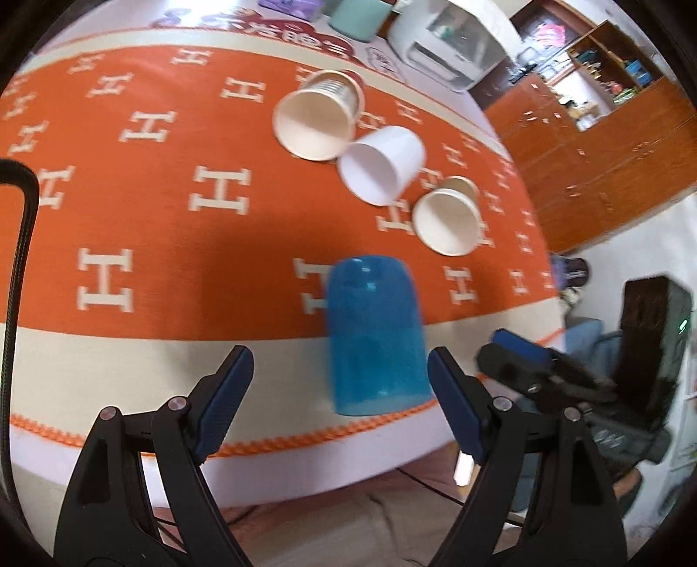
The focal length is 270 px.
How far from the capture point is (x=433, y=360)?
0.350 feet

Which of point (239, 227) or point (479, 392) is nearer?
point (479, 392)

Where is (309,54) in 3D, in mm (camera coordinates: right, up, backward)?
(-52, 348, -318)

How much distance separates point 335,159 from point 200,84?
0.182 m

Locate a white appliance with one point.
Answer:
(448, 42)

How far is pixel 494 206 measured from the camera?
0.412 meters

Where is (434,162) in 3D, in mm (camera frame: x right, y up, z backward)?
(136, 164, -354)

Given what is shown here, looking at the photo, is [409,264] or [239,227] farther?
[409,264]

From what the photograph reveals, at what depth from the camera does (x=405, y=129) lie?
250 millimetres

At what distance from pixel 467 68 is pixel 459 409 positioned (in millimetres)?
747

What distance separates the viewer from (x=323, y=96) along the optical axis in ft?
0.611

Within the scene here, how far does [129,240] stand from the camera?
14.6 cm

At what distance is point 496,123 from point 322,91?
2.282 meters

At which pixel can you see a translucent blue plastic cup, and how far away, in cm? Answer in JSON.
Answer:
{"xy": [374, 336], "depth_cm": 15.9}

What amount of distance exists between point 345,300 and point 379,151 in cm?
13.0

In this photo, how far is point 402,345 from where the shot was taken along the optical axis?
15.9cm

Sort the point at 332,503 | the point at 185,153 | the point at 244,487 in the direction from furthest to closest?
the point at 332,503
the point at 185,153
the point at 244,487

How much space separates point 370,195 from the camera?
0.815ft

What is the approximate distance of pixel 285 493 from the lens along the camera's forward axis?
5.57 inches
